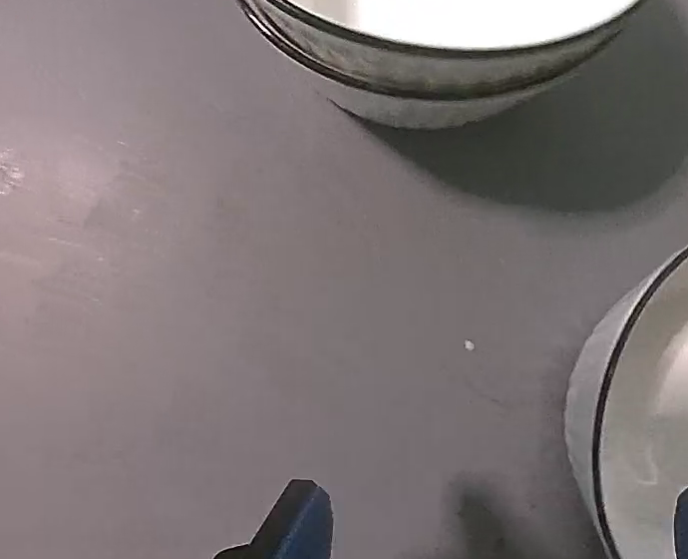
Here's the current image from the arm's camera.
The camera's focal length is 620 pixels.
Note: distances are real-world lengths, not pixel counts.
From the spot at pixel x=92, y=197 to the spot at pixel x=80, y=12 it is 7 cm.
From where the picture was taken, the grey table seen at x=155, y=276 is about 19 cm away.
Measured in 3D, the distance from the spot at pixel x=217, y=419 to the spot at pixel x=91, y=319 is 5 cm.
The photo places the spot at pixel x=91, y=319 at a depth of 18 cm.
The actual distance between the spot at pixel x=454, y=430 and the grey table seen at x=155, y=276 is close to 10 cm.
